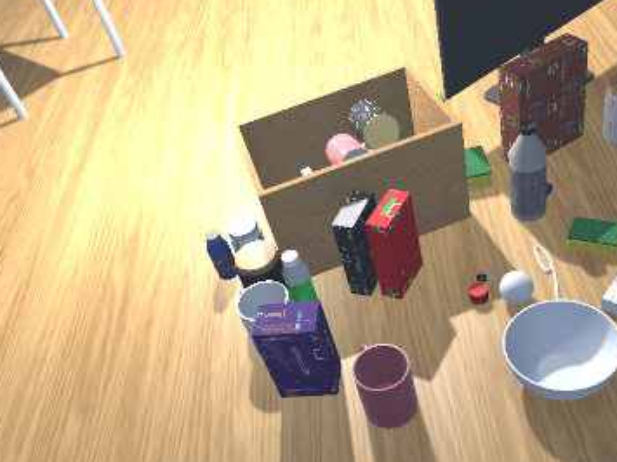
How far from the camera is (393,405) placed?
0.976 m

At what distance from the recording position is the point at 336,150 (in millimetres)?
1299

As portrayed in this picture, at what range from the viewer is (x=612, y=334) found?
97.6 centimetres

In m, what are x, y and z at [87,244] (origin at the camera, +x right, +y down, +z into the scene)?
(-0.499, 0.032, 1.571)

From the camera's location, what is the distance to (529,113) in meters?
1.322

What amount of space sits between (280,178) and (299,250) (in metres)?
0.248

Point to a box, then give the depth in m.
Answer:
(544, 92), 1.313 m

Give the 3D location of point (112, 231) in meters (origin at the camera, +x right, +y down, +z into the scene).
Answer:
(-0.448, 0.005, 1.583)

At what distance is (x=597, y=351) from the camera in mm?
1004

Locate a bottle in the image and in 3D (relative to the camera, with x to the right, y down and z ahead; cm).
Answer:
(527,174), at (39.6, -10.2, 120.8)

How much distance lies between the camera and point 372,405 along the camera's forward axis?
3.229ft

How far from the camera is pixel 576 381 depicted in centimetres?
99.2

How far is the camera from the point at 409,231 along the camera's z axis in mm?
1178

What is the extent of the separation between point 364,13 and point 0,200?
1.177 meters

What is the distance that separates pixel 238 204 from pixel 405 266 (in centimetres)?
49.7
